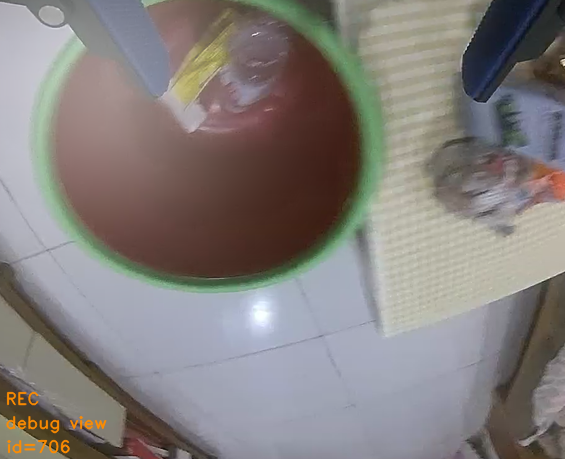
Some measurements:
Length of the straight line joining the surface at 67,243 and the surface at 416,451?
2401 mm
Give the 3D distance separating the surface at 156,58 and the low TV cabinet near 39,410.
1098 mm
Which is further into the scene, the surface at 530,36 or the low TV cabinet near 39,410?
the low TV cabinet near 39,410
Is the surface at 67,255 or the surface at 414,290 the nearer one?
the surface at 414,290
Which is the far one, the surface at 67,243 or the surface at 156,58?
the surface at 67,243
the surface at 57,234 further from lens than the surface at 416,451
no
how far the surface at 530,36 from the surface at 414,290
338 mm
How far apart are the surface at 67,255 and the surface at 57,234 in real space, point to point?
66 mm
